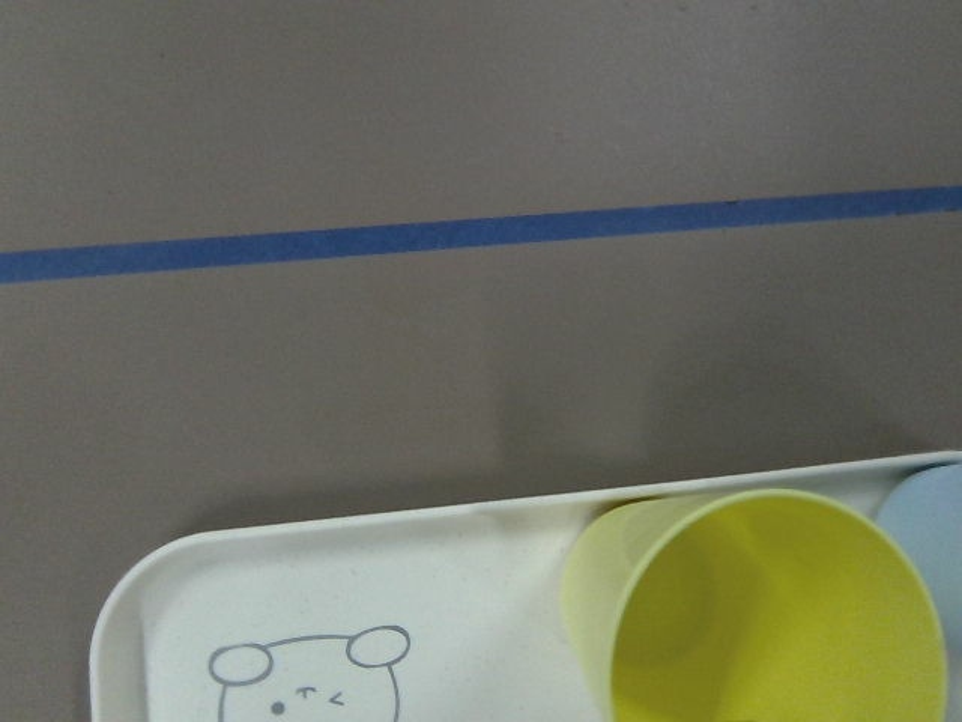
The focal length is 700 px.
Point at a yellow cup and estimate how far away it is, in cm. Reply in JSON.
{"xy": [767, 605], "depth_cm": 20.9}
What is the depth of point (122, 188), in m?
0.23
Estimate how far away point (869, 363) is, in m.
0.25
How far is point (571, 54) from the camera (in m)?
0.25
